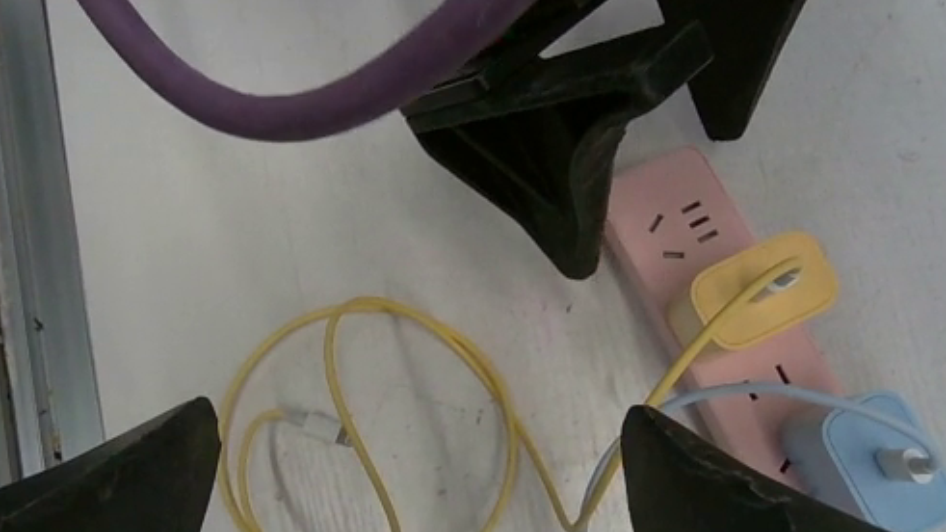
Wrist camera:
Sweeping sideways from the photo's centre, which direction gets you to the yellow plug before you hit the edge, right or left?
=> right
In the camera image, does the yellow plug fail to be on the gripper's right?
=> no
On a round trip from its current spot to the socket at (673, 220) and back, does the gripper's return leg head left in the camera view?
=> yes
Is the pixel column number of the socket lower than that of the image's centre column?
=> no
